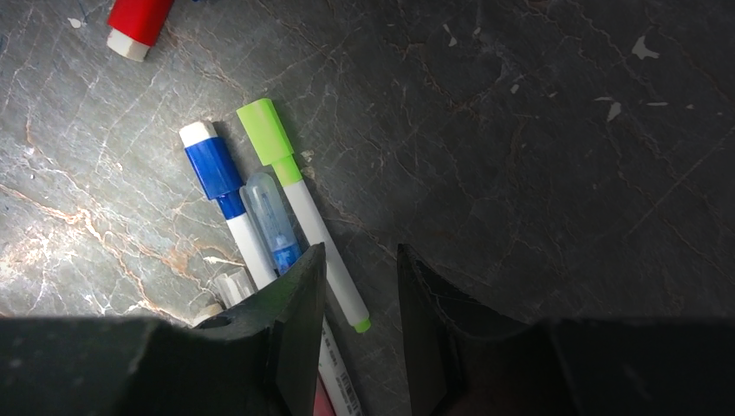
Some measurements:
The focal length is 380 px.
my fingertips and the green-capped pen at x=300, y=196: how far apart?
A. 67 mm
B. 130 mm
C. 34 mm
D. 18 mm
C.
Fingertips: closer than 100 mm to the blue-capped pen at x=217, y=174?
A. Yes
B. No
A.
